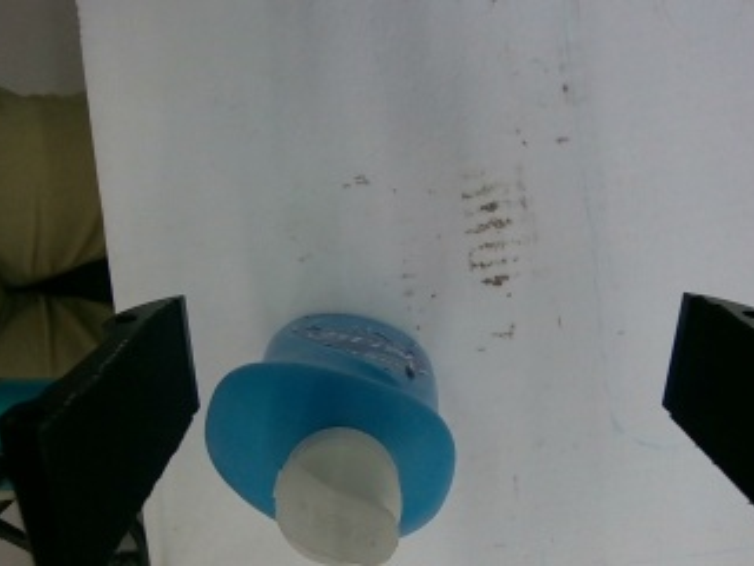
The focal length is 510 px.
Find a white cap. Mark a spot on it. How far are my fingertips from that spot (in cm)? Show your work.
Where the fingertips would meet: at (414, 312), depth: about 11.2 cm
White cap: at (338, 494), depth: about 12.2 cm
Ahead = object depth - fingertip depth = 12.2 - 11.2 = 1.0 cm
Right of the fingertips: about -1.7 cm
Down from the fingertips: about 4.4 cm
Straight-line distance = sqrt(ahead^2 + right^2 + down^2) = sqrt(1.0^2 + (-1.7)^2 + 4.4^2) = 4.8 cm
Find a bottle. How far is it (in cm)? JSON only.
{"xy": [328, 435], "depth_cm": 14.1}
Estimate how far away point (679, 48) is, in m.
0.308
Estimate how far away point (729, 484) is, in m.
0.318
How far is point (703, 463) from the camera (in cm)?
31.8
